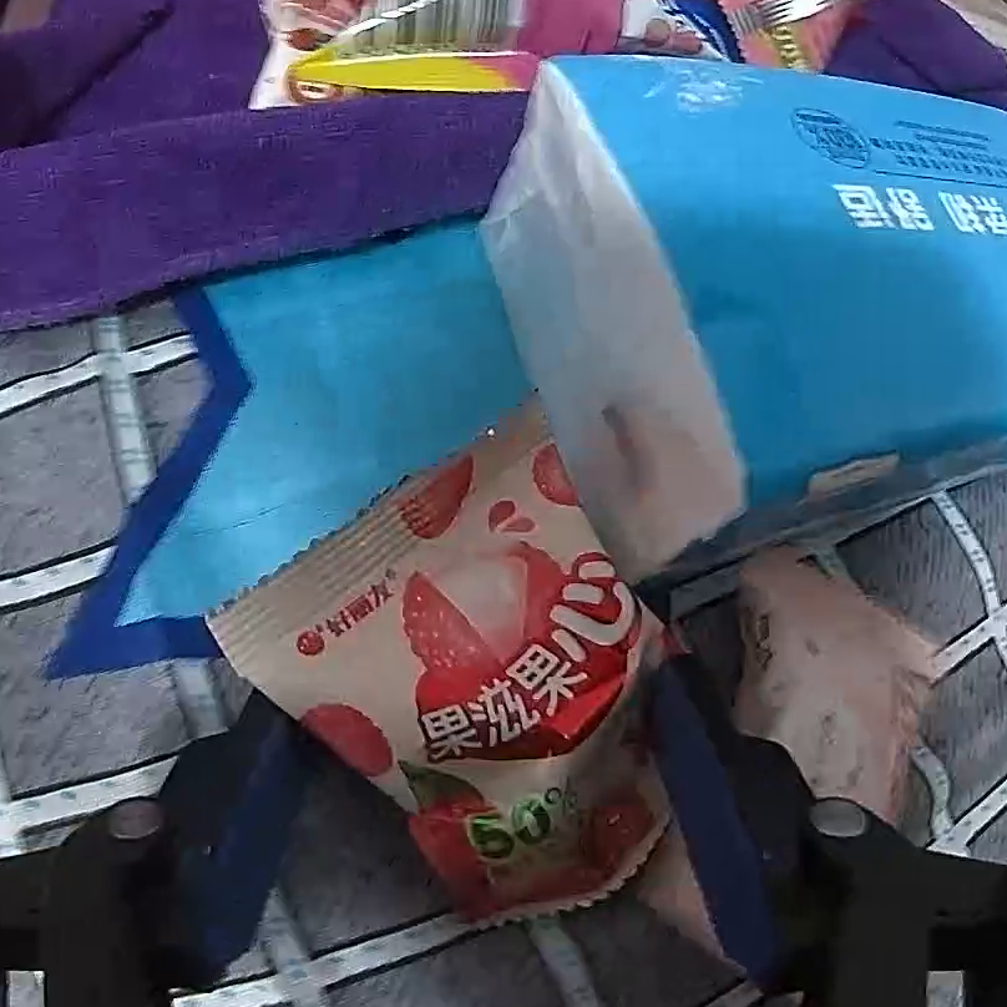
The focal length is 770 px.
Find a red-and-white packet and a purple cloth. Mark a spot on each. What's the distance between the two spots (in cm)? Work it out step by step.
Red-and-white packet: pixel (459, 642), depth: about 10.8 cm
Purple cloth: pixel (77, 163), depth: about 11.5 cm
Difference in the image plane: about 10.5 cm
Depth difference = 11.5 - 10.8 = 0.7 cm
Total distance = sqrt(difference in the image plane^2 + depth difference^2) = sqrt(10.5^2 + 0.7^2) = 10.5 cm
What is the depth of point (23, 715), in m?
0.110
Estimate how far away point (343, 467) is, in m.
0.140
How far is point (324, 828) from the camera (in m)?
0.113
